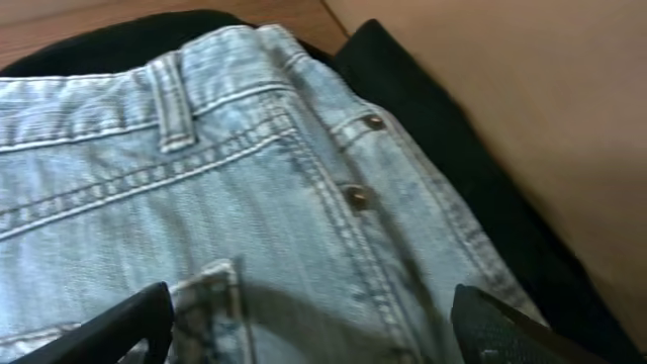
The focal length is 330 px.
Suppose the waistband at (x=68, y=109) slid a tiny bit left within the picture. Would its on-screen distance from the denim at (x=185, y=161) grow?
yes
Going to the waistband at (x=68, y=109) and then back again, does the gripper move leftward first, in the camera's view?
yes
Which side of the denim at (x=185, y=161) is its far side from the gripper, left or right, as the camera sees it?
left
